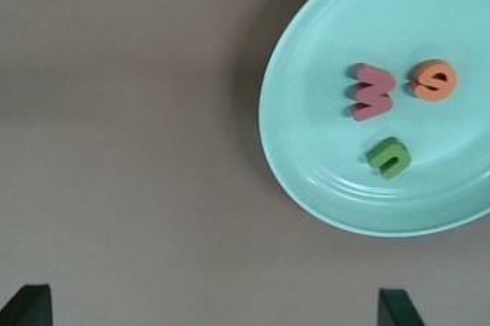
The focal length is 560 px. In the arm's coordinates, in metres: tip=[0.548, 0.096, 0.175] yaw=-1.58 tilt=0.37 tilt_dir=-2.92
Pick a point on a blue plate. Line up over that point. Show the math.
Blue plate: pixel (473, 0)
Going straight down, the gripper lands at: (206, 62)
Offset right in the image ≈ 0.153 m
Offset up in the image ≈ 0.033 m
Image right, in the arm's axes = (cos(yaw), sin(yaw)) = (cos(-1.58), sin(-1.58)) = (-0.009, -1.000)
Image up, in the arm's axes = (-sin(yaw), cos(yaw)) = (1.000, -0.009)
Move = offset right * image right + offset up * image up = 0.153 * (-0.009, -1.000) + 0.033 * (1.000, -0.009) = (0.032, -0.153) m
Goal = tip + move = (0.548, 0.096) + (0.032, -0.153) = (0.580, -0.057) m
Distance to move = sqrt(0.032^2 + (-0.153)^2) = 0.156 m
Lined up before the move (within 0.02 m)? 0.156 >= 0.02, so no
